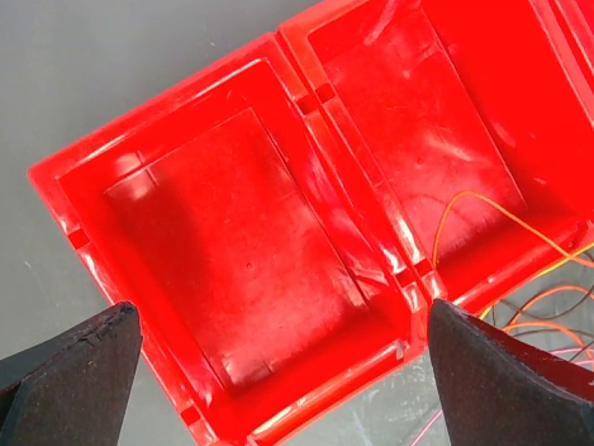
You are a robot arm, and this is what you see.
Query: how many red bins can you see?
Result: there are two red bins.
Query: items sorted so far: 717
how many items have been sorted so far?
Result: 717 items have been sorted so far.
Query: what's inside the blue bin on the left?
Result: that bin is actually red, and it's empty.
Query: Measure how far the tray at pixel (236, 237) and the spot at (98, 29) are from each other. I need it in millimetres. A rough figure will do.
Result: 140mm.
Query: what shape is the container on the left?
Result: rectangular, with an open top
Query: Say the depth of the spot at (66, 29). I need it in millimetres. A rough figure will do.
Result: 275mm.
